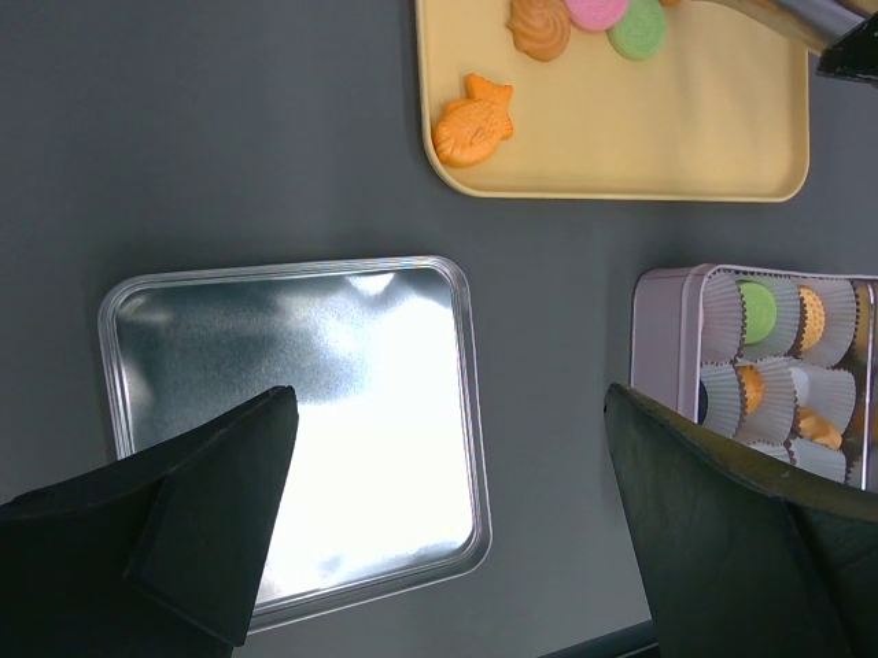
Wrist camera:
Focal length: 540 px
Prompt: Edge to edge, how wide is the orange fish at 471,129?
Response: I'd estimate 4 cm.

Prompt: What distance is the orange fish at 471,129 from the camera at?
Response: 29 cm from the camera.

